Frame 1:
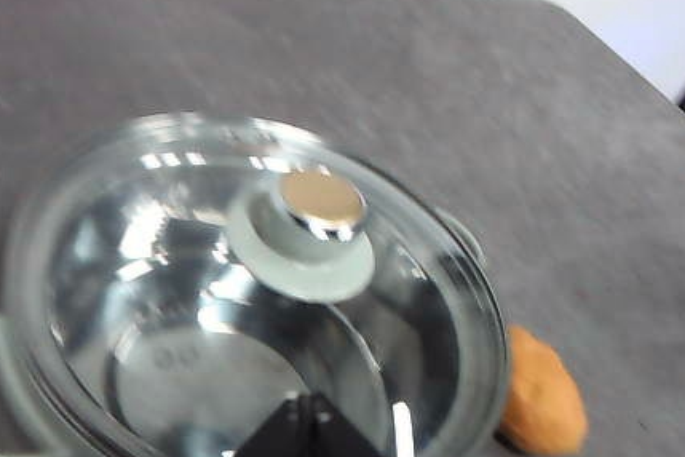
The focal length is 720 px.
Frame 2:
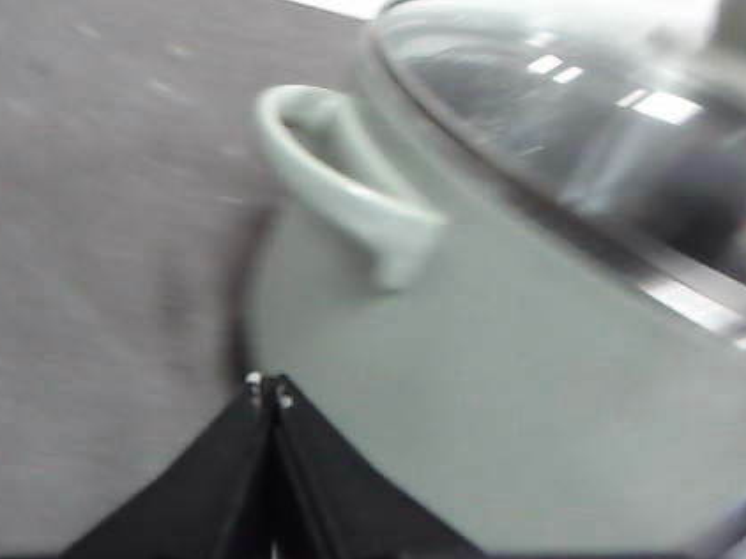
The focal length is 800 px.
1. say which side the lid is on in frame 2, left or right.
right
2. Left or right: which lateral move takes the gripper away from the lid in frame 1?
right
